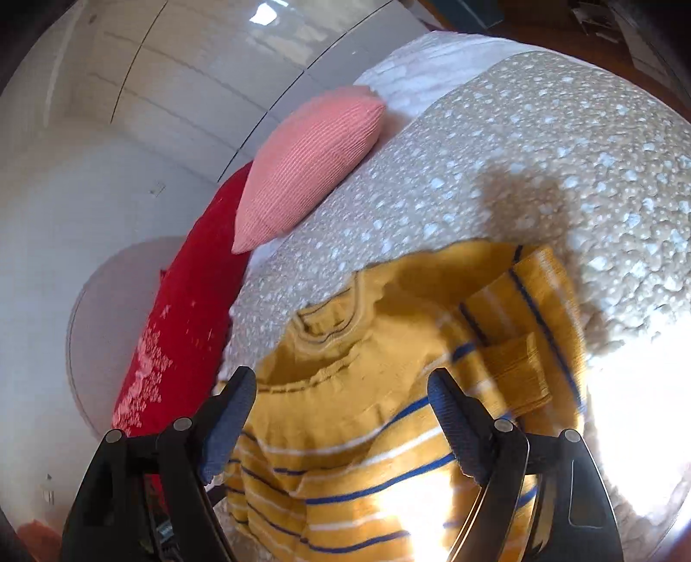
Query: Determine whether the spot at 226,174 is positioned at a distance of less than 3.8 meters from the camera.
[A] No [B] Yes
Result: B
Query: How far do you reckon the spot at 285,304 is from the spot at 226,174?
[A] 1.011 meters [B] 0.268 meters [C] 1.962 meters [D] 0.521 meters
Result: C
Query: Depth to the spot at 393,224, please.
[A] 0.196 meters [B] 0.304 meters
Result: B
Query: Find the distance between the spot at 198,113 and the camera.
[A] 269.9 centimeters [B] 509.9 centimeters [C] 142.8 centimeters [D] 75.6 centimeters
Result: C
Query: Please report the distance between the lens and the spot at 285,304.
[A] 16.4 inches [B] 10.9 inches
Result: A
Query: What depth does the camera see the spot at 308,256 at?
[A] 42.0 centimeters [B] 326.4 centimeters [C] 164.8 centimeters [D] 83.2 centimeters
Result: A
